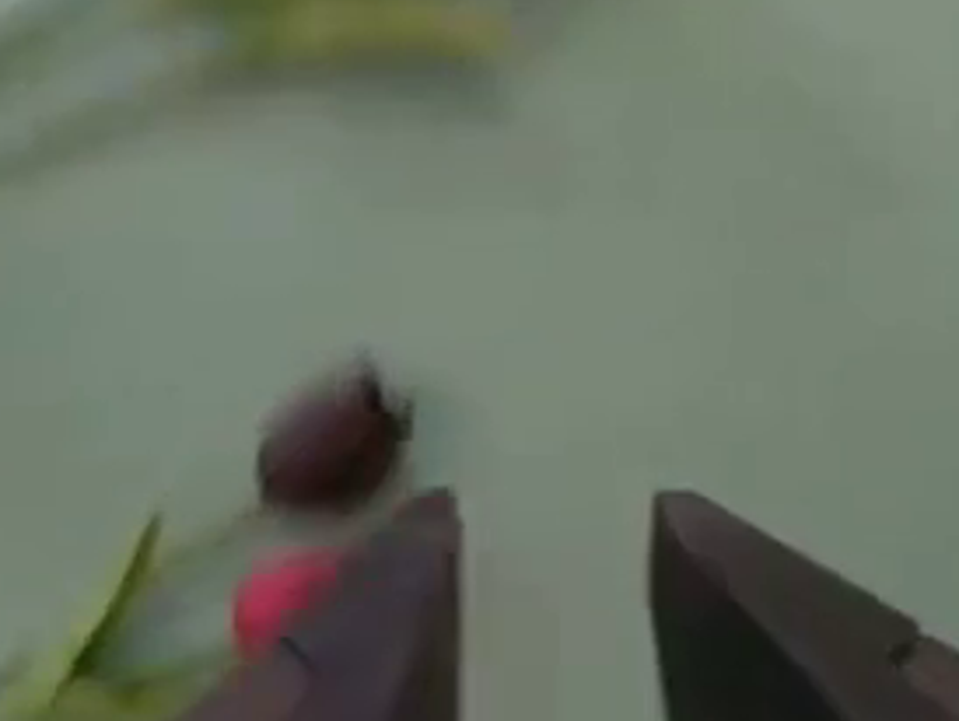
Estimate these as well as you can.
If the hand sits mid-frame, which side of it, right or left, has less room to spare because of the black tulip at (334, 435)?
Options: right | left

left

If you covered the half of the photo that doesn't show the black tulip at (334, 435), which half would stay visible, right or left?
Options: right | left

left

